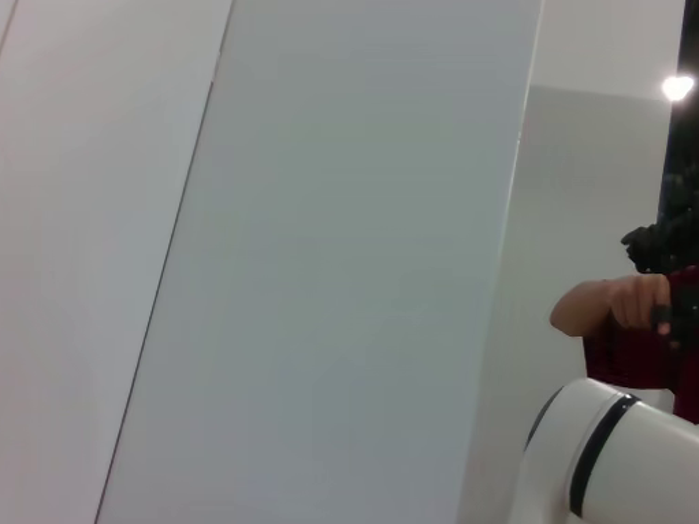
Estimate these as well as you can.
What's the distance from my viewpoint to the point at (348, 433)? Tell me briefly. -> Around 93.3 cm.
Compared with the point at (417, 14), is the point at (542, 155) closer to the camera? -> no
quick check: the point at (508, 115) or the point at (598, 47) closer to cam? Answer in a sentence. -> The point at (508, 115) is nearer the lens.
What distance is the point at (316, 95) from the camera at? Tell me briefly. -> Estimated at 104.7 cm.
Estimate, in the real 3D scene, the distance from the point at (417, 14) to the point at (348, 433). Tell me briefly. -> About 53.8 cm.
